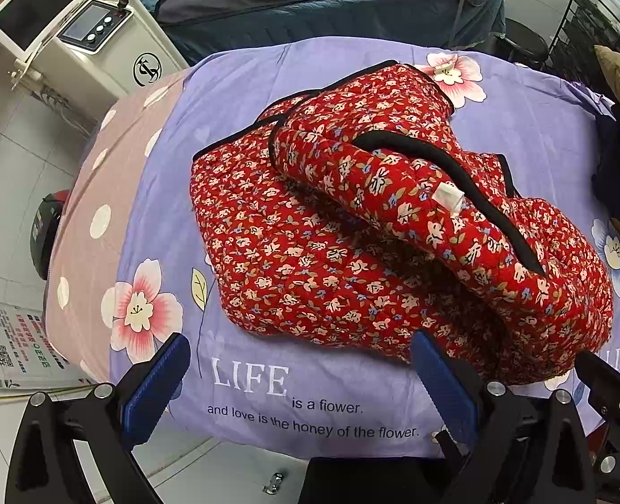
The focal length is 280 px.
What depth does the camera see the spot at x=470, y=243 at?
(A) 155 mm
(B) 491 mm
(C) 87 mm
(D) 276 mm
(A) 155 mm
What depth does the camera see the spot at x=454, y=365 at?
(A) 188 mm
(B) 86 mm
(B) 86 mm
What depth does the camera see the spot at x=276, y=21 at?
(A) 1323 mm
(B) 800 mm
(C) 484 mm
(B) 800 mm
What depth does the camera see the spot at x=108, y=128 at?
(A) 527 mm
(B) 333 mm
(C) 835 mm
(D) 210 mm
(A) 527 mm
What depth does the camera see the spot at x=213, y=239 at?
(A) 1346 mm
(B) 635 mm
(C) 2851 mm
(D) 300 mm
(D) 300 mm
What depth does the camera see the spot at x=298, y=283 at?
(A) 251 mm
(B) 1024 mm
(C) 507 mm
(A) 251 mm
